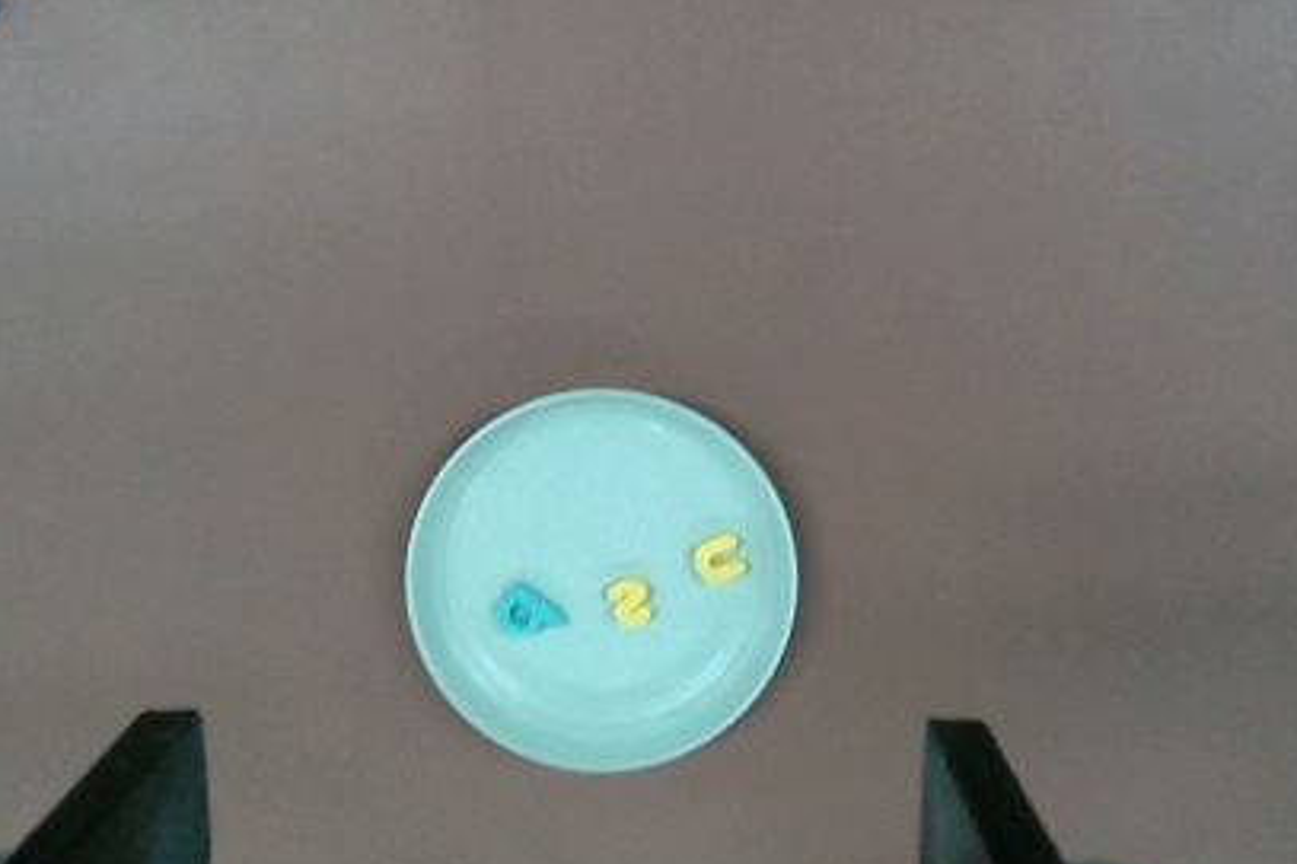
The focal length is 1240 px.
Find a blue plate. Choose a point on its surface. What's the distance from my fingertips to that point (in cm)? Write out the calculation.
Where the fingertips would meet: pixel (576, 747), depth ≈ 16.4 cm
Blue plate: pixel (603, 562), depth ≈ 64.5 cm
Forward = object depth - fingertip depth = 64.5 - 16.4 = 48.1 cm
Right of the fingertips ≈ -1.7 cm
Down from the fingertips ≈ 7.8 cm
Straight-line distance = sqrt(forward^2 + right^2 + down^2) = sqrt(48.1^2 + (-1.7)^2 + 7.8^2) = 48.8 cm
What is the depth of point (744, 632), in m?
0.641
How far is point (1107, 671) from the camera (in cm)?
65.0
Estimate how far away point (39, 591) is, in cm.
65.4
